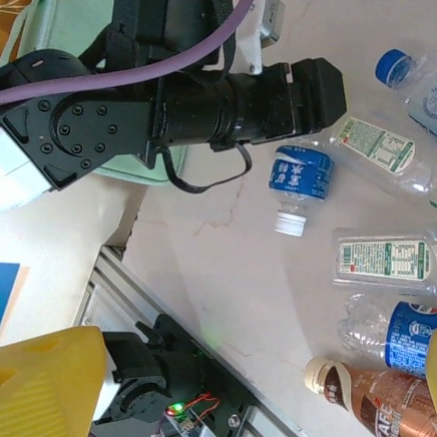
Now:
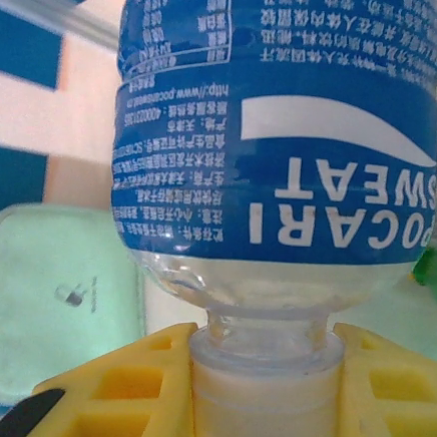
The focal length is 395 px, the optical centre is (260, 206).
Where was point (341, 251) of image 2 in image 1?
moved
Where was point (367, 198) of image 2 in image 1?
moved
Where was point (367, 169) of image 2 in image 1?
moved
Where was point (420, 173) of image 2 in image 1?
moved
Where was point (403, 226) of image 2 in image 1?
moved
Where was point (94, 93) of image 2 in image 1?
out of view
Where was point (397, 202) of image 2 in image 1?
moved
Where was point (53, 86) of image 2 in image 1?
out of view
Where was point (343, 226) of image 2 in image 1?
moved
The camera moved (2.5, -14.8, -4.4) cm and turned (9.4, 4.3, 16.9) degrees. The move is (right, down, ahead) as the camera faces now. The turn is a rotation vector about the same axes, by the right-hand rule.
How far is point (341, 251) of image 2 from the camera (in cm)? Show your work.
Match in image 1: it moved, so can't triangulate
Depth by eye ≈ 6.8 cm
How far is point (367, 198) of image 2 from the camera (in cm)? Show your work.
Match in image 1: it moved, so can't triangulate
Depth by eye ≈ 6.9 cm
